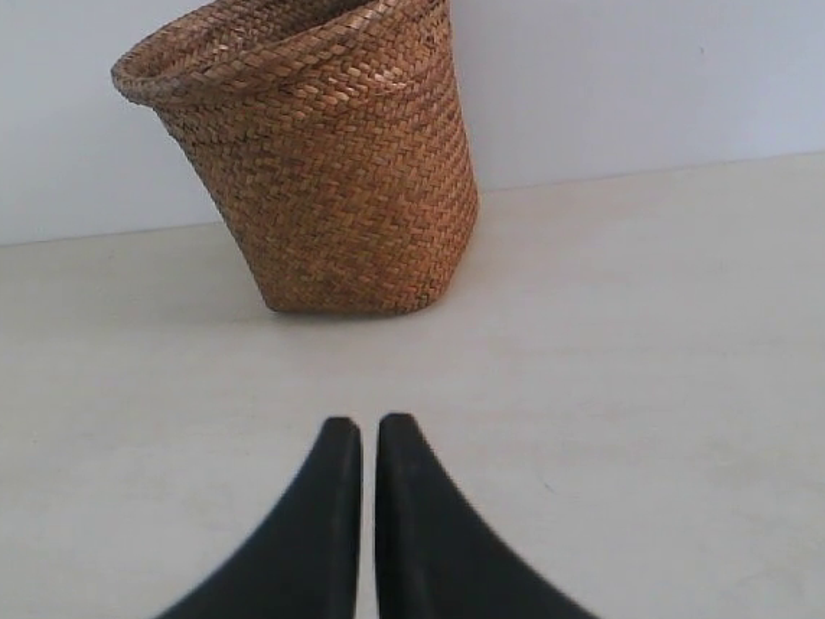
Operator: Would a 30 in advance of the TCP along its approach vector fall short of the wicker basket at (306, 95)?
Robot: No.
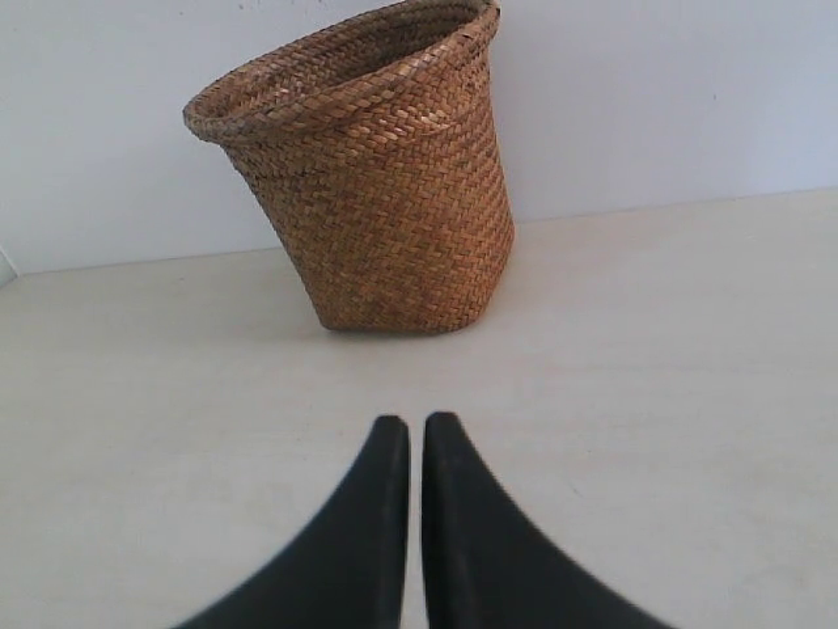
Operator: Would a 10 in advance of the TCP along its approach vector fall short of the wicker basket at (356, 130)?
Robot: Yes.
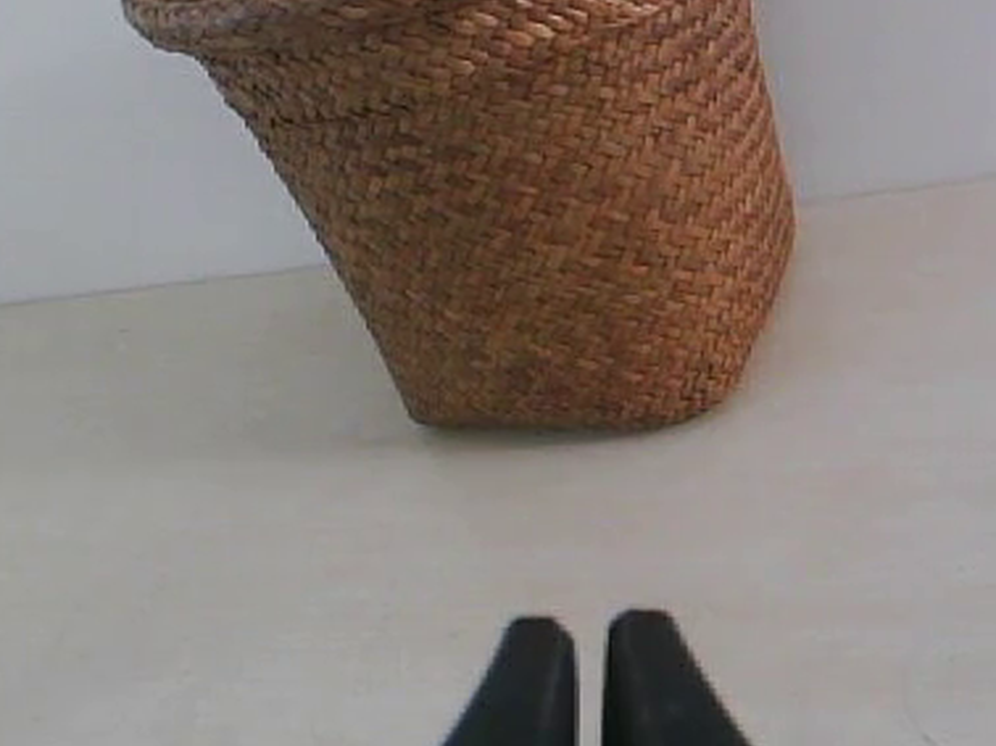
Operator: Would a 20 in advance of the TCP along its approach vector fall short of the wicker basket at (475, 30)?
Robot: No.
